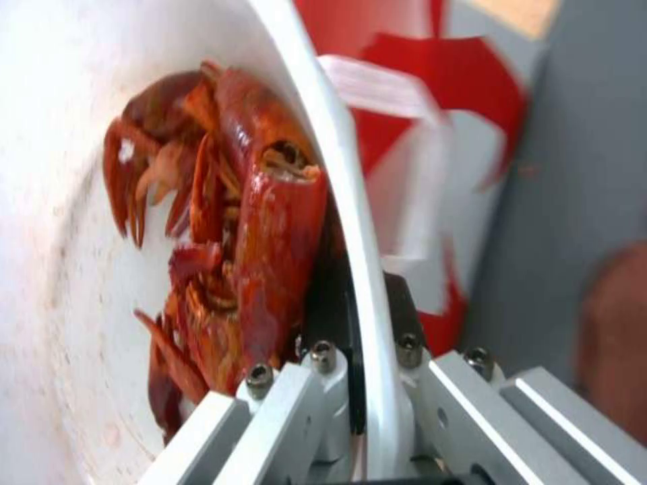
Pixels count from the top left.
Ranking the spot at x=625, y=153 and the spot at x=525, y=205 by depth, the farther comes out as the spot at x=525, y=205.
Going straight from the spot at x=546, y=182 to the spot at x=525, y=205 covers 2 cm.
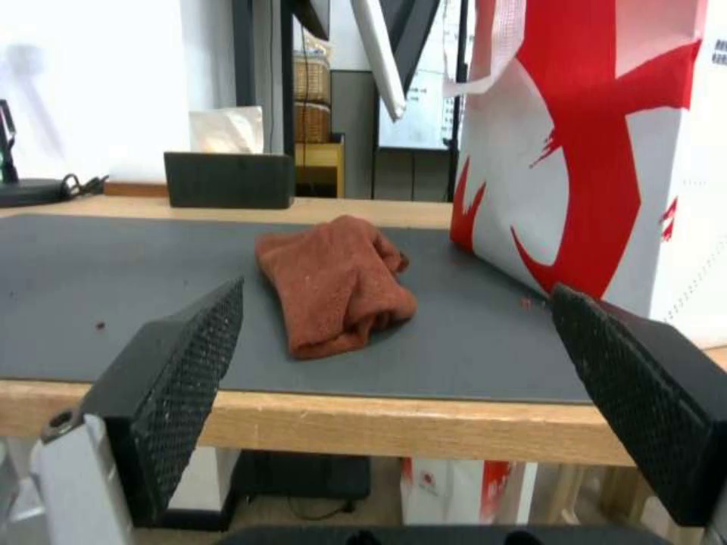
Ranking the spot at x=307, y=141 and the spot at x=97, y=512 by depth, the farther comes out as the spot at x=307, y=141.
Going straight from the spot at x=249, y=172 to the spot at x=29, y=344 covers 49 cm.
